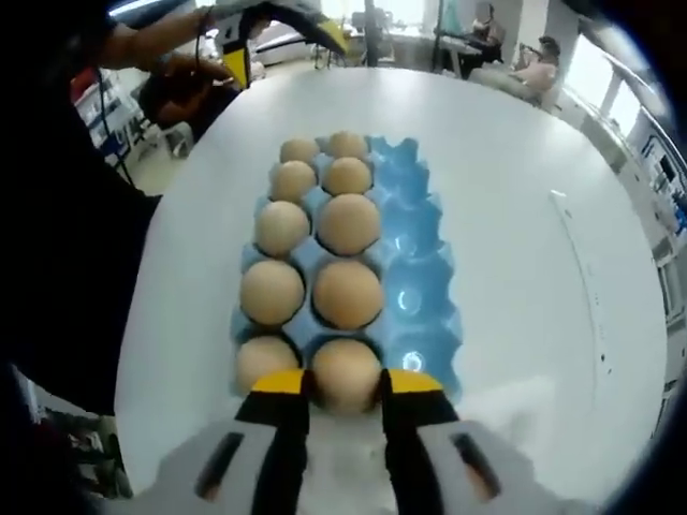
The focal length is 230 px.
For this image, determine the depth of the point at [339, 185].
around 6.0 inches
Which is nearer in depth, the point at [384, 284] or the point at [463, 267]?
the point at [384, 284]
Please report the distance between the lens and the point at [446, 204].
around 7.8 inches
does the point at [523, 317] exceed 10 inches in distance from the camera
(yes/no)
no
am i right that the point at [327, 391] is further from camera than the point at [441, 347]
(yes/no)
no
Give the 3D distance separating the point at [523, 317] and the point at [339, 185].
around 7.7 inches
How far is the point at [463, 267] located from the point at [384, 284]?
around 3.3 inches
